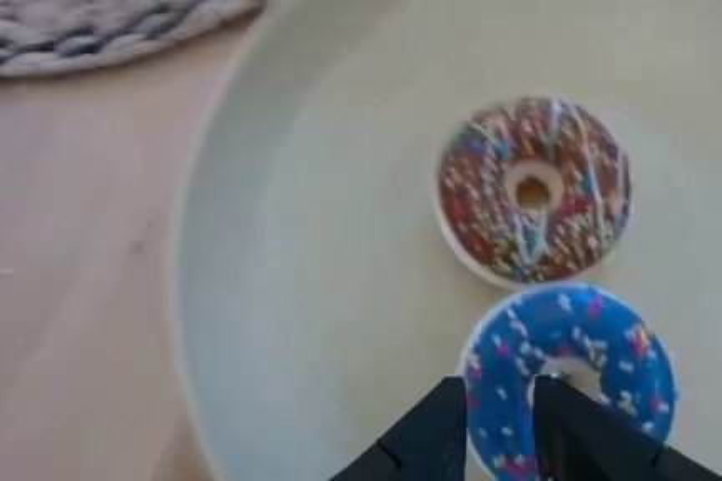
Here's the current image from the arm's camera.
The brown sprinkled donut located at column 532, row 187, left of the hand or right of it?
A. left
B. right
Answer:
B
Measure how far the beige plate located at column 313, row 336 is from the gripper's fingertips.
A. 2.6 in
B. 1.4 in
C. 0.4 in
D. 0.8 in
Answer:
A
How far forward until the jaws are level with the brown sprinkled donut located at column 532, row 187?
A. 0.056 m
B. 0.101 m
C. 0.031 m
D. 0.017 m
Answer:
C
